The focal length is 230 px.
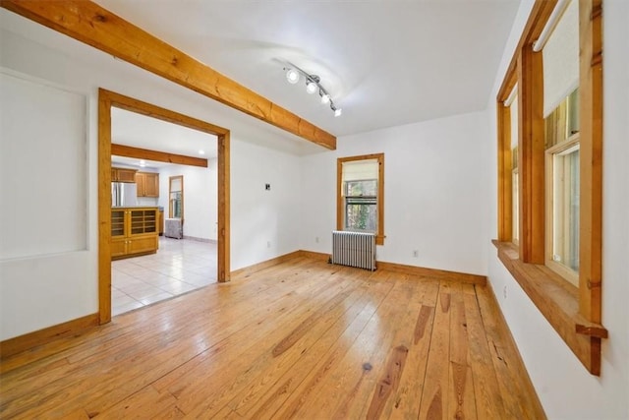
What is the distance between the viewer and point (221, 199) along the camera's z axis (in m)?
3.48

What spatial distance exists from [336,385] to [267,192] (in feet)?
11.3

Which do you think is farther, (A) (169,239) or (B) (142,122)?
(A) (169,239)

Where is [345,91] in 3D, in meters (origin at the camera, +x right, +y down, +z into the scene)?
(0.37, -1.39, 2.69)

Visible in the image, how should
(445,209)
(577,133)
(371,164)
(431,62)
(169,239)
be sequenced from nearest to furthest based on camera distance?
(577,133) < (431,62) < (445,209) < (371,164) < (169,239)

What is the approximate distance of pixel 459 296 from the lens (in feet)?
9.41

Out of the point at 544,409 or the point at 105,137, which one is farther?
the point at 105,137

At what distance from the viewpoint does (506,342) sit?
1883 millimetres

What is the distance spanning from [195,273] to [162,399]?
107 inches

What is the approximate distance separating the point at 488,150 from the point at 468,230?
3.77ft

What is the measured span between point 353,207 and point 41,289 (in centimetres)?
407

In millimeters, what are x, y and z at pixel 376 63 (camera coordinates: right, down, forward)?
(584, -1370, 2127)

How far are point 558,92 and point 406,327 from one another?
80.7 inches

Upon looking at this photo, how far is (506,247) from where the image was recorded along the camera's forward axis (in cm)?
209

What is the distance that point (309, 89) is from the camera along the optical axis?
2.28 m

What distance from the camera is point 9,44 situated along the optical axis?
1.69 m

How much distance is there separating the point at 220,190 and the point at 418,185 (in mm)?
3147

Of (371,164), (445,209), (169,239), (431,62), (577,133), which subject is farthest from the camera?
(169,239)

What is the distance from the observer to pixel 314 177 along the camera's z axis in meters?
4.93

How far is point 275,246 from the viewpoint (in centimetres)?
456

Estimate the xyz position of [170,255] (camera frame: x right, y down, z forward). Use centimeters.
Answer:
(-333, 105, 527)

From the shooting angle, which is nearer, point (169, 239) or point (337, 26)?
point (337, 26)

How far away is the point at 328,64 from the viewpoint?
212 cm
